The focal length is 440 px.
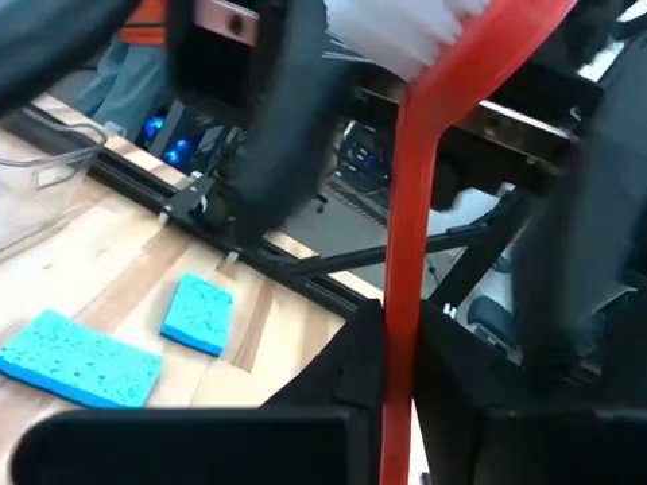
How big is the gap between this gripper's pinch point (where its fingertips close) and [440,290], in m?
0.572

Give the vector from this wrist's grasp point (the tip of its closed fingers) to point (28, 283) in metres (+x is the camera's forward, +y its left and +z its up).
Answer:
(0.291, 0.275, -0.016)

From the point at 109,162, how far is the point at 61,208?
154mm

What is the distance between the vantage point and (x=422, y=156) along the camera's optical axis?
8.0cm

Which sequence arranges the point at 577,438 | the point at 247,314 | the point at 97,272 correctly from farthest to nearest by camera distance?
the point at 247,314, the point at 97,272, the point at 577,438

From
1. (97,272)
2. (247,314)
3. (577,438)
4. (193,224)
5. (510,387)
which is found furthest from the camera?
(193,224)

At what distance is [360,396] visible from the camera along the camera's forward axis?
0.061 metres

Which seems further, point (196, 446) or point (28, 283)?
point (28, 283)

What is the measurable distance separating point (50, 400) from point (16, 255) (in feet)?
0.548

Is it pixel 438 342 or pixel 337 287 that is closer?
pixel 438 342

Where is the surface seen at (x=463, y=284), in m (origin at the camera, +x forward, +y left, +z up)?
(0.644, -0.211, -0.064)

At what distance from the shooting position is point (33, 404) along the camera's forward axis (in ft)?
1.018

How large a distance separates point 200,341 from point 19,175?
0.206m

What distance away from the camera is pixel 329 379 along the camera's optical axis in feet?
0.217

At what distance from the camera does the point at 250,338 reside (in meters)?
0.502

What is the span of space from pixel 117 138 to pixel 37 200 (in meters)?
0.389

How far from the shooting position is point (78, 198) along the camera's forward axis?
0.553m

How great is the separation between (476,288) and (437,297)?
0.062m

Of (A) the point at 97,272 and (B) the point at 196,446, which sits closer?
(B) the point at 196,446

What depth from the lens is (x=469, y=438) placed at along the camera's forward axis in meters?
0.060

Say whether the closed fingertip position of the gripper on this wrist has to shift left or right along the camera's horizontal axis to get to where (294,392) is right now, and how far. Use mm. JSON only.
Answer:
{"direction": "left", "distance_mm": 23}

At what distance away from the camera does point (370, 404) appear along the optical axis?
0.195ft

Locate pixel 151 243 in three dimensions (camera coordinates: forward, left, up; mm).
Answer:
(558, 212, -1)

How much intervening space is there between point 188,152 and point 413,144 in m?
2.386

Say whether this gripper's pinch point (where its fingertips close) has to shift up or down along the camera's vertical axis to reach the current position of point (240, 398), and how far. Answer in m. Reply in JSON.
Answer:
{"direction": "down", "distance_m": 0.127}

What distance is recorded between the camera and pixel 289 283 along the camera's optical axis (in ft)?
2.147

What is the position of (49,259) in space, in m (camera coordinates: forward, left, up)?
(0.436, 0.261, -0.016)
